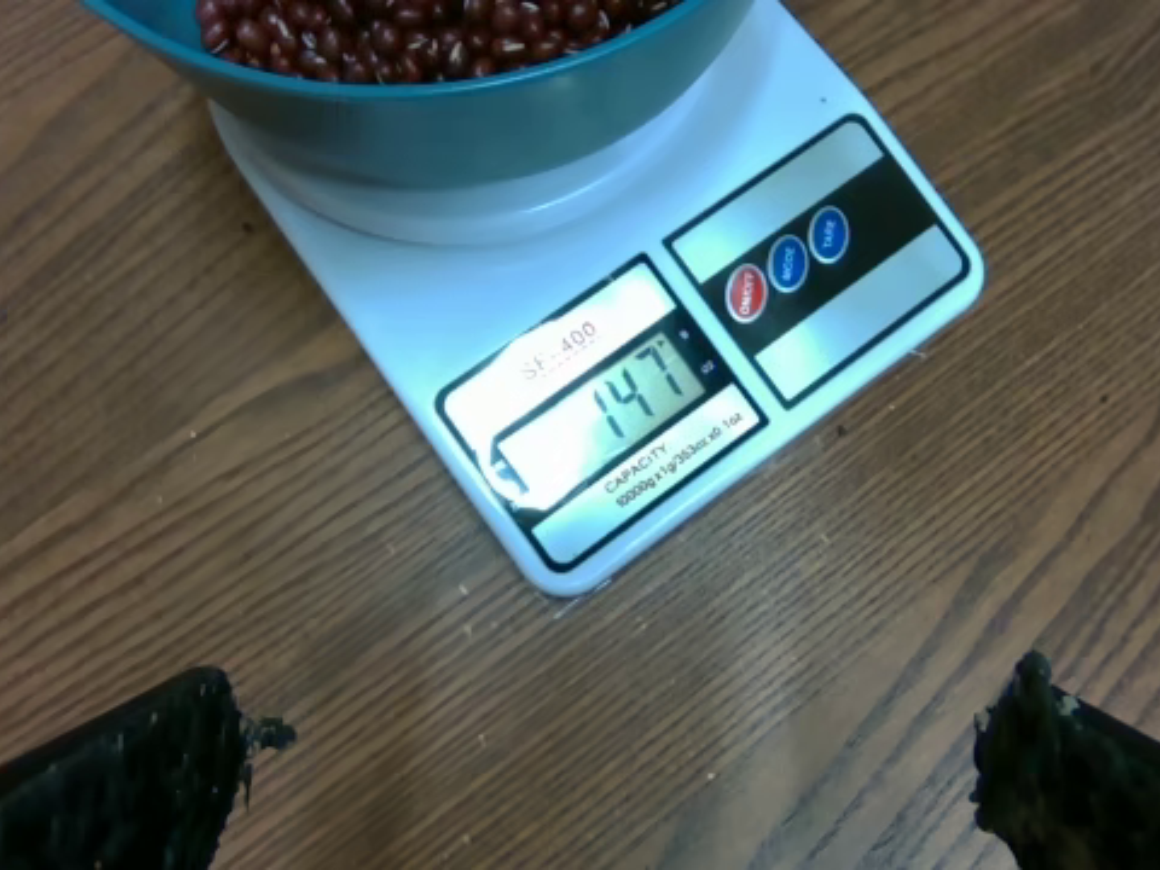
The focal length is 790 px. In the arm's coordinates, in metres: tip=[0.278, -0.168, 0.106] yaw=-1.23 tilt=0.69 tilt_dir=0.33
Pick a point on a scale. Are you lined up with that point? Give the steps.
Scale: pixel (622, 312)
Going straight down, the gripper lands at: (619, 668)
Error right in the picture ≈ -0.001 m
Error up in the picture ≈ 0.090 m
Picture right, in the arm's axes = (cos(yaw), sin(yaw)) = (cos(-1.23), sin(-1.23)) = (0.334, -0.942)
Picture up, in the arm's axes = (-sin(yaw), cos(yaw)) = (0.942, 0.334)
Move = error right · picture right + error up · picture up = -0.001 · (0.334, -0.942) + 0.090 · (0.942, 0.334) = (0.084, 0.031) m
New position = tip + move = (0.278, -0.168) + (0.084, 0.031) = (0.362, -0.137) m
Distance to move = √(0.084² + 0.031²) = 0.090 m
Lined up (within 0.02 m)? 0.090 ≥ 0.02, so no
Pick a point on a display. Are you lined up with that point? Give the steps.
Display: pixel (629, 399)
Going straight down, the gripper lands at: (619, 668)
Error right in the picture ≈ 0.002 m
Error up in the picture ≈ 0.067 m
Picture right, in the arm's axes = (cos(yaw), sin(yaw)) = (cos(-1.23), sin(-1.23)) = (0.334, -0.942)
Picture up, in the arm's axes = (-sin(yaw), cos(yaw)) = (0.942, 0.334)
Move = error right · picture right + error up · picture up = 0.002 · (0.334, -0.942) + 0.067 · (0.942, 0.334) = (0.064, 0.020) m
New position = tip + move = (0.278, -0.168) + (0.064, 0.020) = (0.342, -0.148) m
Distance to move = √(0.064² + 0.020²) = 0.067 m
Lined up (within 0.02 m)? 0.067 ≥ 0.02, so no
